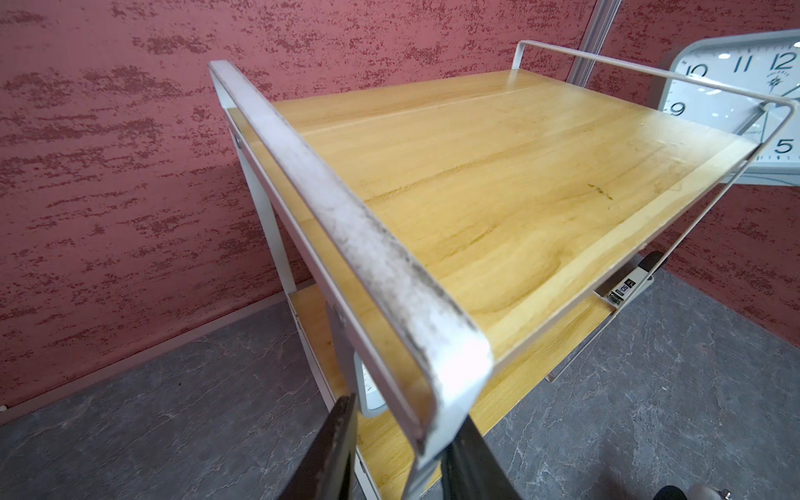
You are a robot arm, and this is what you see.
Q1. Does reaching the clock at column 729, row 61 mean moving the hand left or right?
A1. Right

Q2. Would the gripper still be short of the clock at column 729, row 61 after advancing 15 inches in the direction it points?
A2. No

